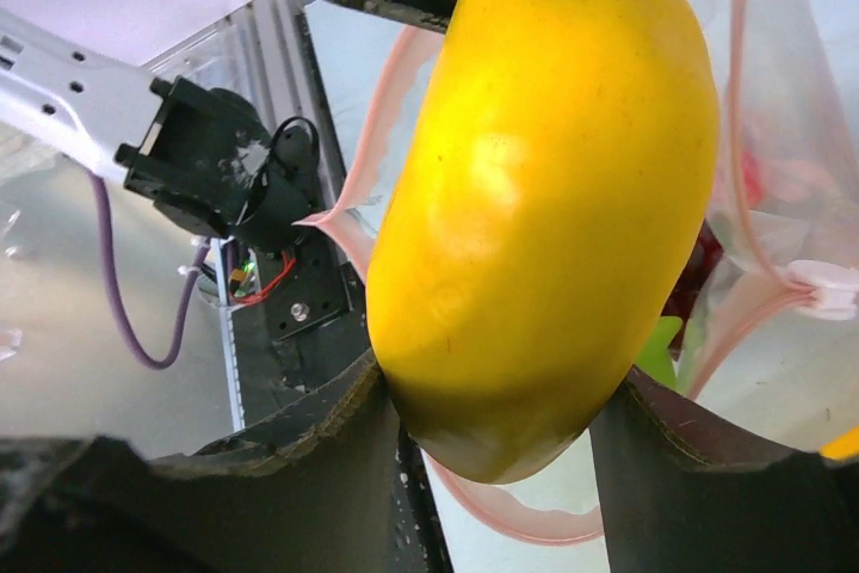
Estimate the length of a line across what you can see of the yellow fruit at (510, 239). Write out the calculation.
True size ≈ 5.4 cm
Edges: (390, 200), (669, 291)
Size in pixels = √((669 - 390)² + (291 - 200)²) = 293 px
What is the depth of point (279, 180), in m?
0.394
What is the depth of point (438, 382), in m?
0.101
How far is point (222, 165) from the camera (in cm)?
32.4
